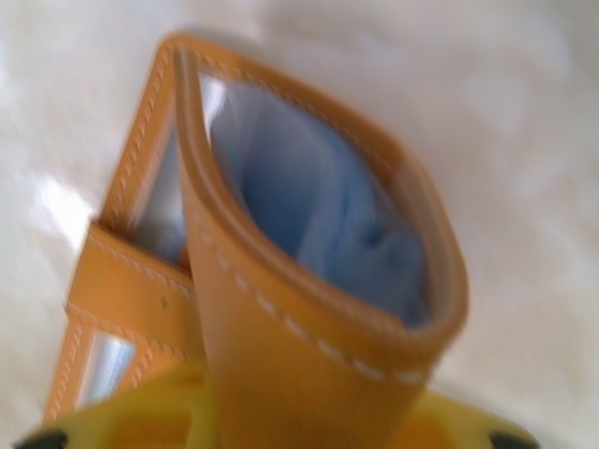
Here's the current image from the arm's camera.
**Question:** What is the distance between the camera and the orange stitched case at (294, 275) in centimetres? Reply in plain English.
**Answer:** Roughly 4.7 centimetres.

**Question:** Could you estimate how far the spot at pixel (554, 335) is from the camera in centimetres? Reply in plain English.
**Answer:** 11.7 centimetres.

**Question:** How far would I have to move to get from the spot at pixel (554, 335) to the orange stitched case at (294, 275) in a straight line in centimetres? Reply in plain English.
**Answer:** They're about 9.4 centimetres apart.

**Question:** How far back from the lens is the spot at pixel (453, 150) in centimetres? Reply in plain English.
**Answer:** The depth is 10.5 centimetres.

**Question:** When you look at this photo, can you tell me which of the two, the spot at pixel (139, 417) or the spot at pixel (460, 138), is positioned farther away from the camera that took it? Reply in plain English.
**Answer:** Probably the spot at pixel (460, 138).

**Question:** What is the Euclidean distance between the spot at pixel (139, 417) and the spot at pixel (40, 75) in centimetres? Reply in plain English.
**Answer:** That's roughly 7.2 centimetres.

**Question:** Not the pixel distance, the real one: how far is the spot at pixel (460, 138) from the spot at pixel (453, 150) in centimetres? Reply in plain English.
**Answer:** Looks like 0.3 centimetres.

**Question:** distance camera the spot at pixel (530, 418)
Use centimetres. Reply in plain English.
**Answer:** 12.3 centimetres, roughly.

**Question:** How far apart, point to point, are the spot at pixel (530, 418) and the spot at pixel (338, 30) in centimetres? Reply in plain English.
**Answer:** 10.2 centimetres

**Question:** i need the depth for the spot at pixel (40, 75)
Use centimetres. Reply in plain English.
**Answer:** It's 9.9 centimetres away.

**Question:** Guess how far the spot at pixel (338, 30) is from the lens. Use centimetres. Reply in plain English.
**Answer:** About 9.8 centimetres from the camera.

